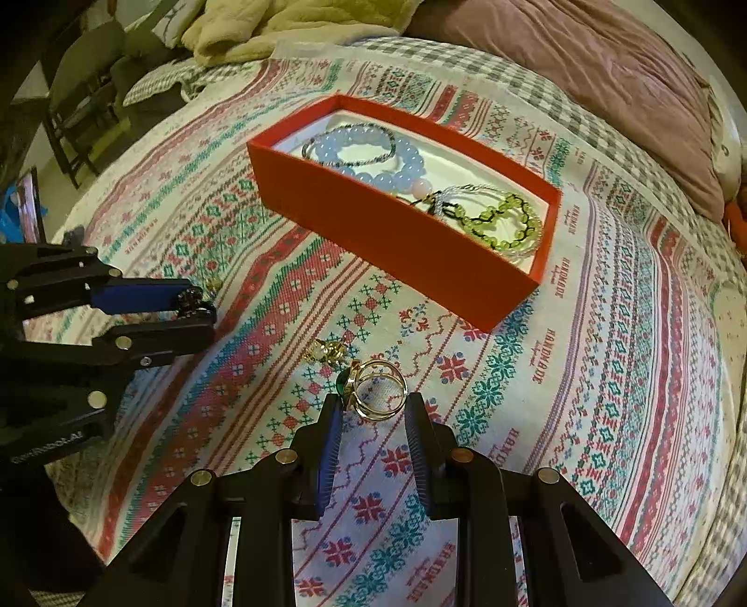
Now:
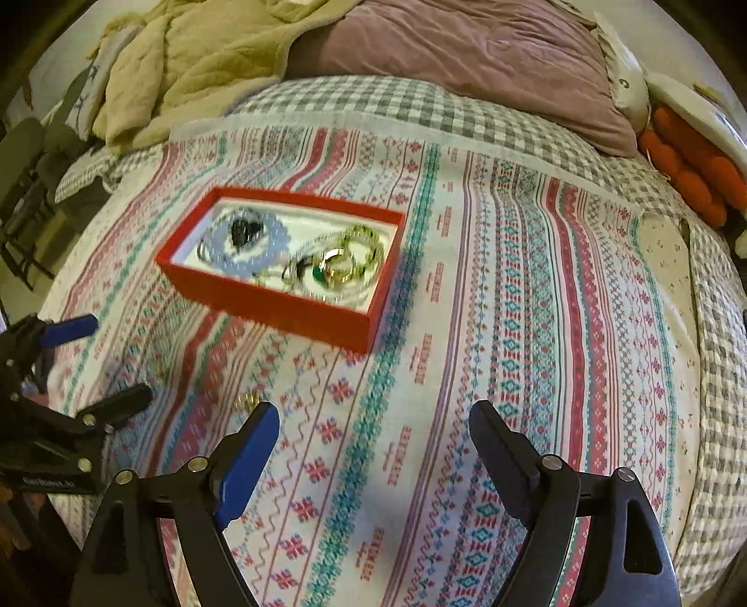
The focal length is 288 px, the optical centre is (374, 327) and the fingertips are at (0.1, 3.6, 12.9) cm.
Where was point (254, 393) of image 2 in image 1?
[341, 343]
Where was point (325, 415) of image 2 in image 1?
[425, 393]
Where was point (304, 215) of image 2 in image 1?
[443, 154]
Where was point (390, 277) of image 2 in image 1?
[544, 251]
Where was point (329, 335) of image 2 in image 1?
[461, 294]
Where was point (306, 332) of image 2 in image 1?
[420, 285]
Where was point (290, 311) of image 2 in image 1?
[422, 248]
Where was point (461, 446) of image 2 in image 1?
[561, 464]
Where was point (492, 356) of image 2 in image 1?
[602, 374]
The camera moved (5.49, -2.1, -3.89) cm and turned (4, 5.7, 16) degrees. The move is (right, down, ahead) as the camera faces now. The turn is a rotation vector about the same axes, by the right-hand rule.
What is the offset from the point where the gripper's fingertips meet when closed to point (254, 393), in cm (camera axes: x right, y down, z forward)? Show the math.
Match in image 1: (341, 343)
Lens distortion: too large to triangulate
Estimated depth: about 18.5 cm
Right of the camera: about -8.4 cm
Down from the camera: about 4.6 cm
Offset = (right, down, depth) - fingertips = (-8.4, 4.6, 18.5) - (0.1, 3.6, 12.9) = (-8.5, 1.0, 5.6) cm
Between the fingers? no
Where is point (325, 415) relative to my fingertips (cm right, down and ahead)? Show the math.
Match in image 1: (425, 393)
Lens distortion: small
Corrected for the turn = (425, 393) rotated by (-4, -5.7, -16) degrees = (416, 400)
Disparity in x = 416 - 325 = 91 px
Pixels from centre = 416 - 374 = 42 px
Depth = (focal length * move right - pixels from centre * move ahead) / disparity = (288 * 5.49 - 42 * (-3.89)) / 91 = (1581.12 - (-163.38)) / 91 = 1744.5 / 91 = 19.2 cm
Right of the camera: about -3.5 cm
Down from the camera: about 6.1 cm
Offset = (right, down, depth) - fingertips = (-3.5, 6.1, 19.2) - (0.1, 3.6, 12.9) = (-3.6, 2.5, 6.3) cm
Between the fingers? no
